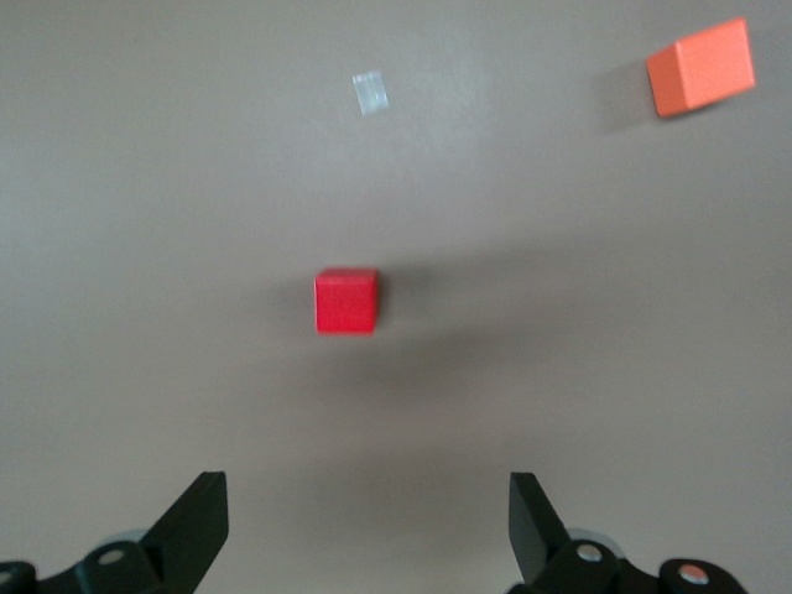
1. Starting at the orange cube at (705, 68) and applying the offset to the red block at (344, 290) twice, on which side of the red block at (344, 290) do you land, right or left?
left
2. Is the red block at (344, 290)'s pixel column index in the image higher than the orange cube at (705, 68)'s?
no
